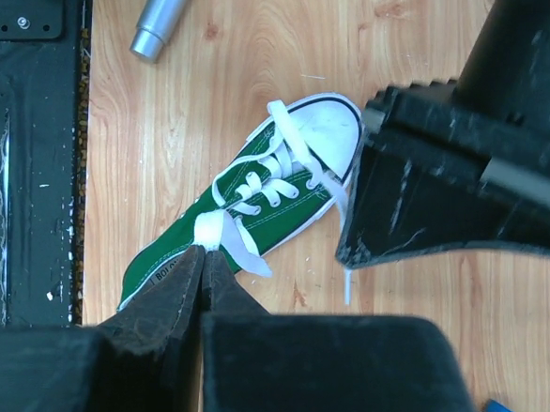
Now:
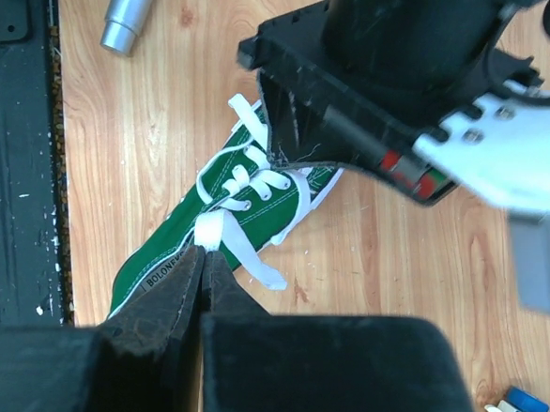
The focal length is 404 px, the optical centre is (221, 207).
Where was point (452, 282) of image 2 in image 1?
[442, 298]
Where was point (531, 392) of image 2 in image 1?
[509, 406]
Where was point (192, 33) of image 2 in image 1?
[216, 46]
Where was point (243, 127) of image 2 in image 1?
[258, 137]
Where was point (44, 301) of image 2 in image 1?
[55, 287]
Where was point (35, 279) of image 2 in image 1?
[48, 265]
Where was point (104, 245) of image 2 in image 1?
[117, 238]
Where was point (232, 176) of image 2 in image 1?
[245, 182]
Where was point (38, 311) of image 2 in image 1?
[49, 296]
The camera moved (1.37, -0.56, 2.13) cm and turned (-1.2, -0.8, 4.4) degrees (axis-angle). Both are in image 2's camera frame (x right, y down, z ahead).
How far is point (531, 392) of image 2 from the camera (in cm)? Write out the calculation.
Match in image 1: (509, 406)
Lens distortion: small
Without the rotation = (509, 406) rotated by (1.2, 0.8, -4.4) degrees = (529, 375)
Shift in y = 375 - 392 = -17 px
Pixels from centre = 375 - 207 = 168 px
Depth = (focal length * move down - pixels from centre * move ahead) / shift = (404 * (-0.56) - 168 * 2.13) / (-17) = (-226.24 - 357.84) / (-17) = -584.08 / (-17) = 34.4 cm
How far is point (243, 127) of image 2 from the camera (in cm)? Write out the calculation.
Match in image 1: (258, 137)
Lens distortion: small
Without the rotation = (258, 137) rotated by (1.2, 0.8, -4.4) degrees = (258, 125)
Shift in x = 258 - 243 = 15 px
Pixels from centre = 258 - 221 = 37 px
Depth = (focal length * move right - pixels from centre * move ahead) / shift = (404 * 1.37 - 37 * 2.13) / 15 = (553.48 - 78.81) / 15 = 474.67 / 15 = 31.6 cm
